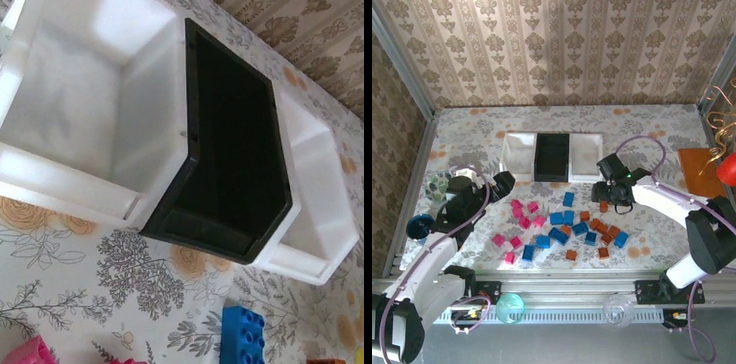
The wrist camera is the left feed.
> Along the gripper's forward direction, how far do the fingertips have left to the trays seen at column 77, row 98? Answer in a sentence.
Looking down the gripper's axis, the fingertips are behind the trays seen at column 77, row 98 by 0.228 meters.
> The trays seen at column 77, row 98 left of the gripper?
Yes
